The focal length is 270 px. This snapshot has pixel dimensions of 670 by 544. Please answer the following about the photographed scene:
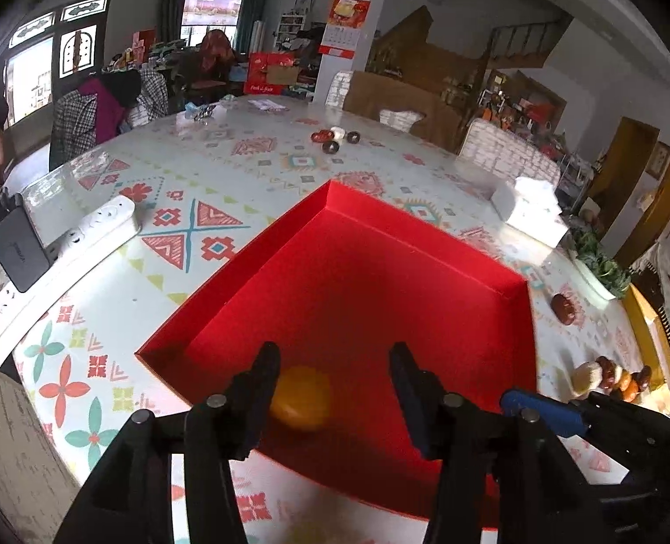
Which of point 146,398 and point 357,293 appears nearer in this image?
point 146,398

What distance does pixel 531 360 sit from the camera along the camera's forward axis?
162 mm

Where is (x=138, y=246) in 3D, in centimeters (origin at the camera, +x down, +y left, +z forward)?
(-2.4, 17.8, 19.6)

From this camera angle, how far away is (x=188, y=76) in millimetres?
2176

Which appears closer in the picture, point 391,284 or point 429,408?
point 429,408

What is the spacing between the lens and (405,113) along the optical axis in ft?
2.523

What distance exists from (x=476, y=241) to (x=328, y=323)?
0.243 meters

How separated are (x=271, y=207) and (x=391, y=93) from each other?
76.5 centimetres

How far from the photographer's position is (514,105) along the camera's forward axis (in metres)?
2.047

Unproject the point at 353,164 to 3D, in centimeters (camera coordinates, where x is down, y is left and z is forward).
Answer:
(-16.6, -2.8, 39.3)

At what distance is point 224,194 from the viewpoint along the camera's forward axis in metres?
0.273

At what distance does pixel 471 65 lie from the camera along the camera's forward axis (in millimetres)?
2597

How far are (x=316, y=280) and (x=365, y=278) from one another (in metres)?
0.041

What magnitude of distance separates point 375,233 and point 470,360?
15.2 cm

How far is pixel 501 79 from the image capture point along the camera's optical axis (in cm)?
184.9

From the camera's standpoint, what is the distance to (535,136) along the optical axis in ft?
6.564

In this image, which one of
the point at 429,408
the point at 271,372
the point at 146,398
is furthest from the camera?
the point at 146,398

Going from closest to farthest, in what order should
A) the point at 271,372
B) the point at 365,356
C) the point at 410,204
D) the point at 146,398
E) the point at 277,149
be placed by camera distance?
the point at 271,372, the point at 146,398, the point at 365,356, the point at 410,204, the point at 277,149

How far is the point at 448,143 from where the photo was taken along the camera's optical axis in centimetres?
78.8

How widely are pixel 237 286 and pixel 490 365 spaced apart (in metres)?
0.205

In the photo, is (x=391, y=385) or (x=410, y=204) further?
(x=410, y=204)

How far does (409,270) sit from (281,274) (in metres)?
0.114

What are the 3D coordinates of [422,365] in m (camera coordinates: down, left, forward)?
(0.065, -0.061, 0.174)
